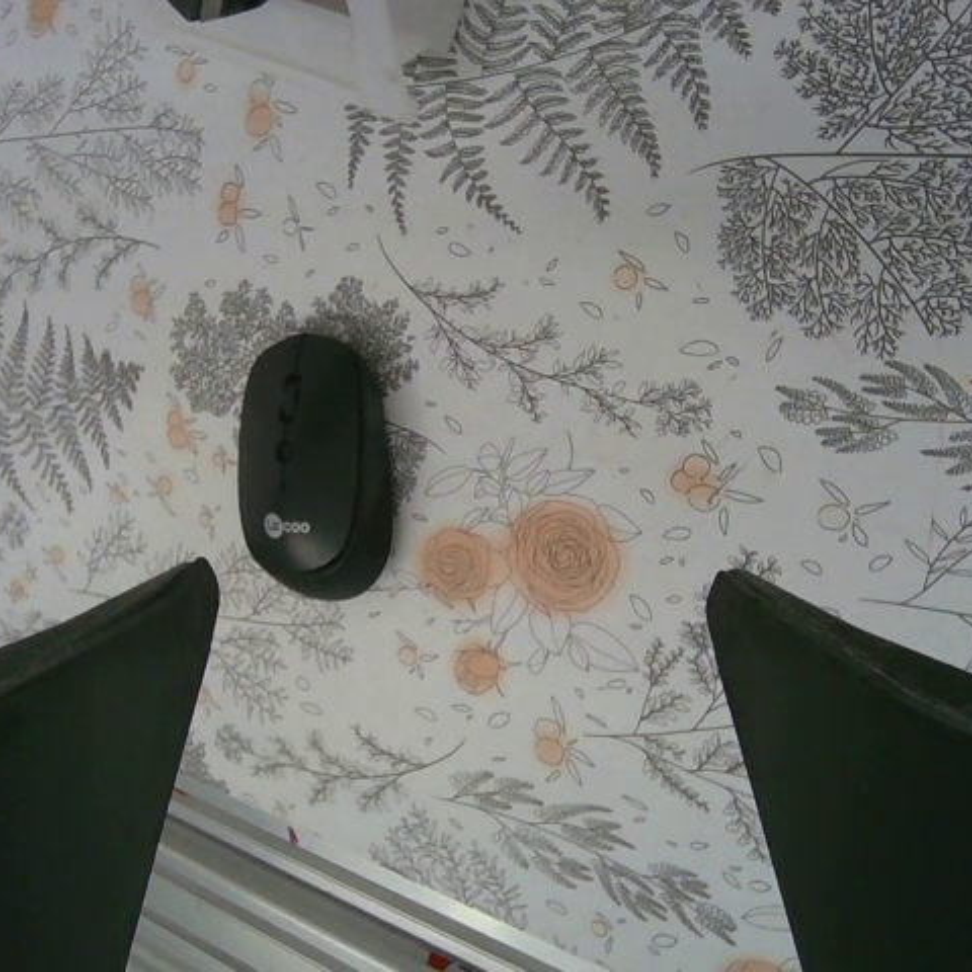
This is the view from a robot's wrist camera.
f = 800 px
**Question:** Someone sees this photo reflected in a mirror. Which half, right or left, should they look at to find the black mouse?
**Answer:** Right

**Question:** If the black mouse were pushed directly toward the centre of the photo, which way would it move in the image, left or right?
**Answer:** Right

